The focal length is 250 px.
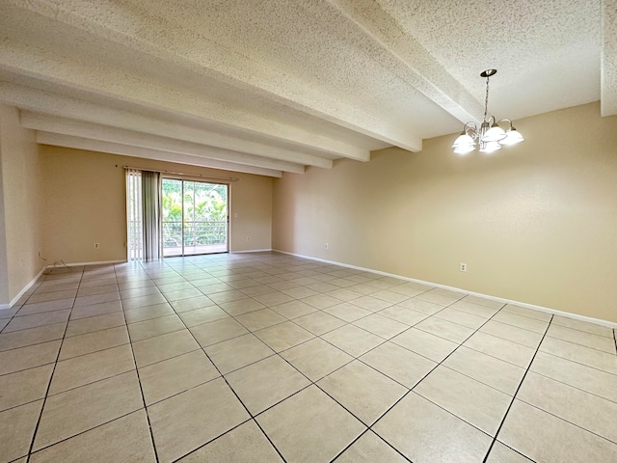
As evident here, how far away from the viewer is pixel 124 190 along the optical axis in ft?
18.6

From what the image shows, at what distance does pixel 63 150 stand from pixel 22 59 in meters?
3.99

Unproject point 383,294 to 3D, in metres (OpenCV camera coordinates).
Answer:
(1.12, 0.95, 3.73)

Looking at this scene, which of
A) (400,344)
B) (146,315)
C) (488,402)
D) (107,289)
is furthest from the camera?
(107,289)

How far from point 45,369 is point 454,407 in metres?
2.81

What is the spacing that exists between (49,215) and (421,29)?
6732 millimetres

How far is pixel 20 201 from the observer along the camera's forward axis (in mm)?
3355

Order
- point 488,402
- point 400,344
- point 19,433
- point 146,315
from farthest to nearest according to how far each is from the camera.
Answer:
point 146,315 → point 400,344 → point 488,402 → point 19,433

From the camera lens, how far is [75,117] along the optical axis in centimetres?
296

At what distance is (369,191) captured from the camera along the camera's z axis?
5184 mm

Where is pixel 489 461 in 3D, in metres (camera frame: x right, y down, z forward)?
(0.87, 1.11, 1.20)

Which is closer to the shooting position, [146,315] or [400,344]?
[400,344]

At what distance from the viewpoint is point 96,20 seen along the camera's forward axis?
1562mm

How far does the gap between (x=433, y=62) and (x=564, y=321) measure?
10.5ft

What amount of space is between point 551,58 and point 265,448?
3.44 metres

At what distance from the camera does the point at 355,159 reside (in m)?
5.17

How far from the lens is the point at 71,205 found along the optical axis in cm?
508

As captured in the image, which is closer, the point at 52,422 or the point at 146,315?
the point at 52,422

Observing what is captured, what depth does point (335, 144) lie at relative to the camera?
442cm

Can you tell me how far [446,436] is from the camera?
4.37 ft

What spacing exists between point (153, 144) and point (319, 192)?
3.64 meters

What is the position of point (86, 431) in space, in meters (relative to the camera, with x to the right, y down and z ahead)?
(-1.16, 1.04, 1.30)

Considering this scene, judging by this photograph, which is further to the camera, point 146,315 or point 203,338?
point 146,315
